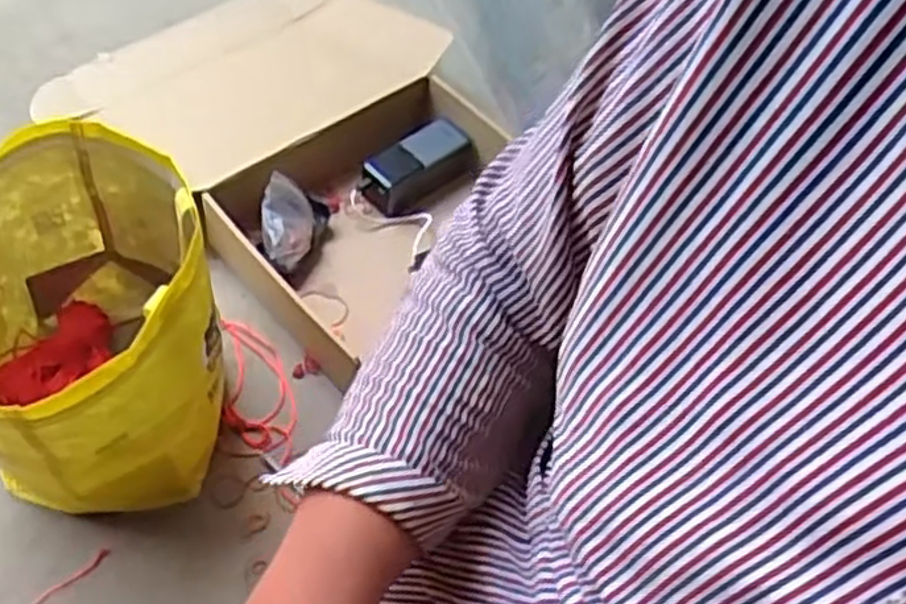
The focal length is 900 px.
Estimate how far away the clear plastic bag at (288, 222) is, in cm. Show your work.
Edge pixels: (283, 174), (283, 274)
Actual size ≈ 10.5 cm
Size in the image = 274 − 174 = 100 px
Distance from the camera = focal length × actual size / size in the image = 900 × 10.5 / 100 = 94.5 cm
